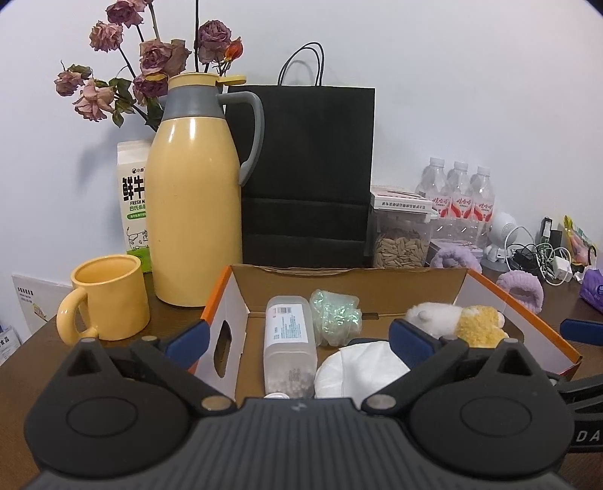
the point at (472, 339) depth from viewpoint = 22 centimeters
the point at (381, 84) depth from viewpoint = 49 centimeters
the point at (172, 319) or the point at (104, 367) in front = the point at (104, 367)
